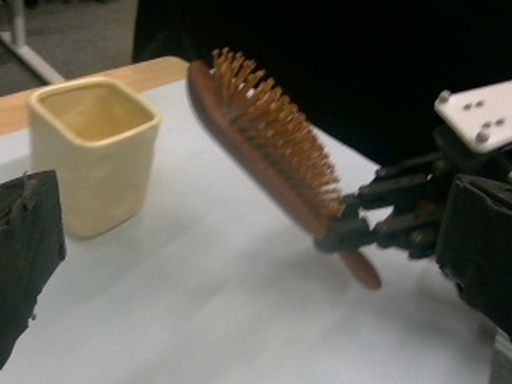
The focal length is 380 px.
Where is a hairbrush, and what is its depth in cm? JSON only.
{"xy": [287, 164], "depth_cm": 21.8}
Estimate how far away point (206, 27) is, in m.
1.37
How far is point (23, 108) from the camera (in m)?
0.48
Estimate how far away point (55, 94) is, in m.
0.30
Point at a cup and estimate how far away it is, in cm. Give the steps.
Pixel: (94, 124)
Edge pixels: (95, 78), (95, 235)
Size in pixels = 235 - 78 = 157 px
Physical size ≈ 13.4 cm
Distance = focal length * physical size / size in pixels = 380 * 13.4 / 157 = 32.4 cm
